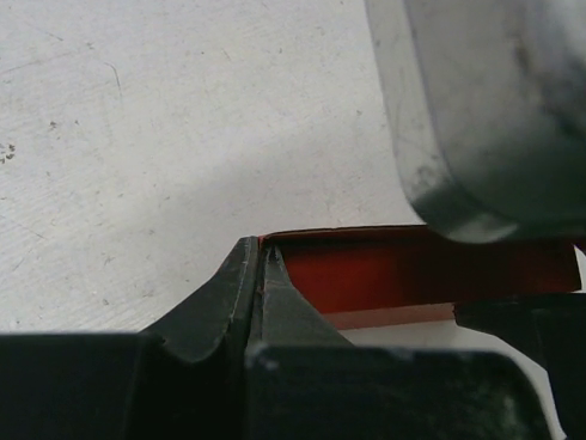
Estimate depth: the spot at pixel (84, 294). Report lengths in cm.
~21 cm
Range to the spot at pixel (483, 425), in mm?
~31 mm
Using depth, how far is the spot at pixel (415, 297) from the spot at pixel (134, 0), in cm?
~25 cm
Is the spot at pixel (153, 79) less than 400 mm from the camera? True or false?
true
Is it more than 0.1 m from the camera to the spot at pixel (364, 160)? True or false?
true
